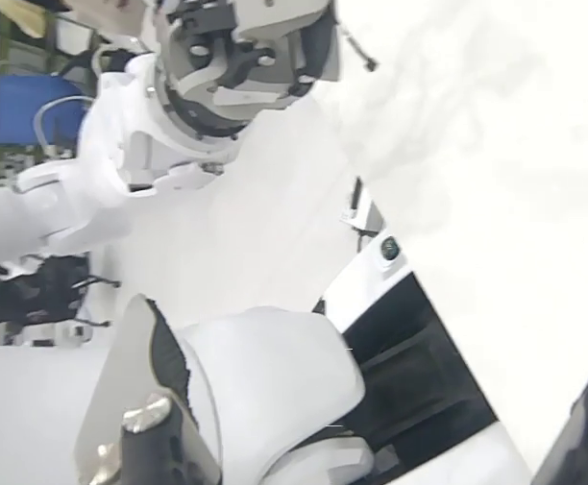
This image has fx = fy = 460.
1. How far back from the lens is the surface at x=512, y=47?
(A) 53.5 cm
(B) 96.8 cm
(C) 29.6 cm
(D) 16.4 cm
(C) 29.6 cm
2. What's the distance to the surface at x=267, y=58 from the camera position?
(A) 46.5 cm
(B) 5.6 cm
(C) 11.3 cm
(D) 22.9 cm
(D) 22.9 cm
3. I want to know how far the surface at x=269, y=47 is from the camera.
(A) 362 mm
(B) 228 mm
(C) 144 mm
(B) 228 mm
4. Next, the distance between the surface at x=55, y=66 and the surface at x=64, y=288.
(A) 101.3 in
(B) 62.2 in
(B) 62.2 in
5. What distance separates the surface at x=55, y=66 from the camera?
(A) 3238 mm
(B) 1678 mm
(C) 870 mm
(A) 3238 mm
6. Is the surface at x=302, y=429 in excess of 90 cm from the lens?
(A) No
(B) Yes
(A) No
